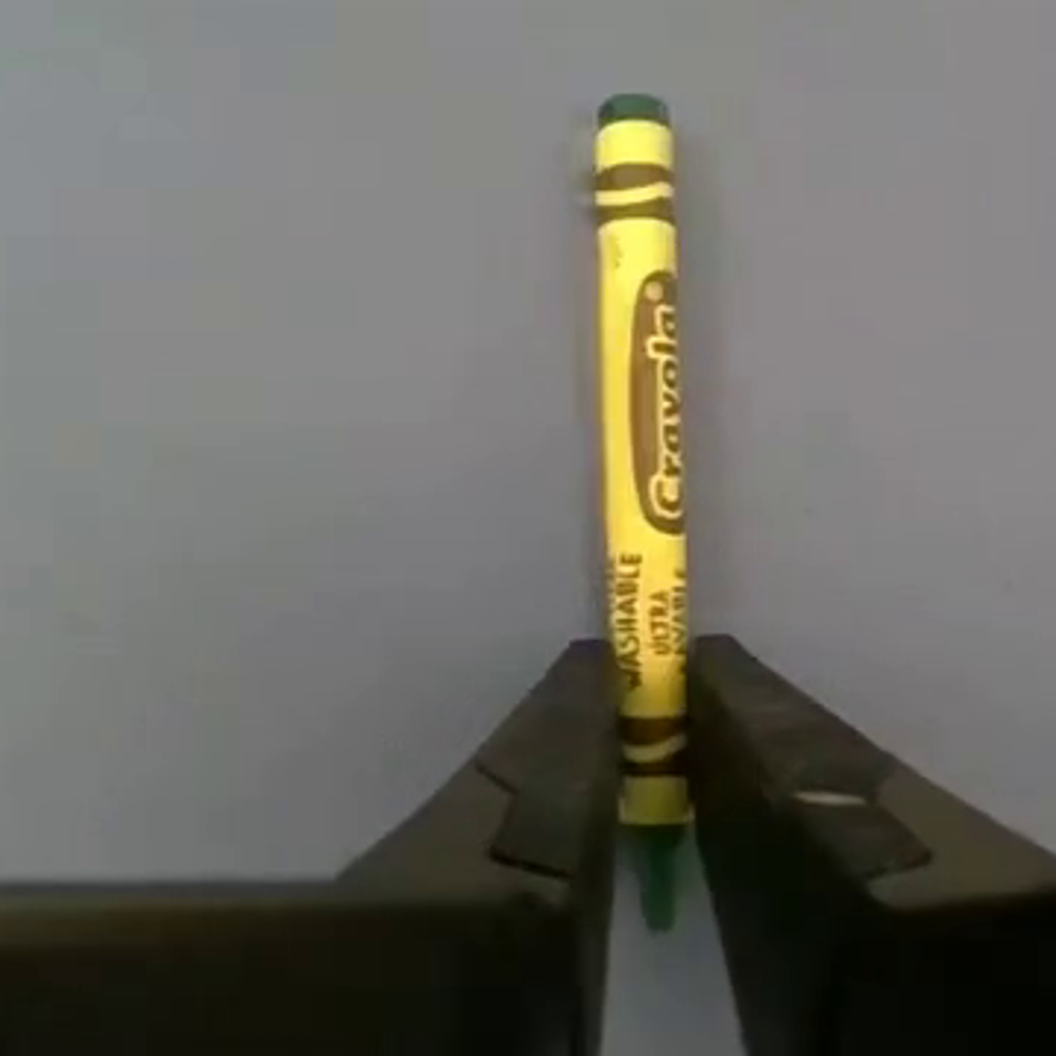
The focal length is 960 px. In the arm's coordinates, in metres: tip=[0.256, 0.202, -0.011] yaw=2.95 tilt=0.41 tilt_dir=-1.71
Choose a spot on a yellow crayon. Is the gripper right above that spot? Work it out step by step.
Yellow crayon: at (638, 412)
Spot straight below the gripper: (660, 692)
Offset right in the picture ~ -0.004 m
Offset up in the picture ~ 0.030 m
Picture right, in the arm's axes = (cos(yaw), sin(yaw)) = (cos(2.95), sin(2.95)) = (-0.982, 0.190)
Picture up, in the arm's axes = (-sin(yaw), cos(yaw)) = (-0.190, -0.982)
Move = offset right * picture right + offset up * picture up = -0.004 * (-0.982, 0.190) + 0.030 * (-0.190, -0.982) = (-0.002, -0.030) m
Goal = tip + move = (0.256, 0.202) + (-0.002, -0.030) = (0.254, 0.172) m
Length of the move = sqrt((-0.002)**2 + (-0.030)**2) = 0.030 m
Lined up (within 0.02 m)? 0.030 >= 0.02, so no
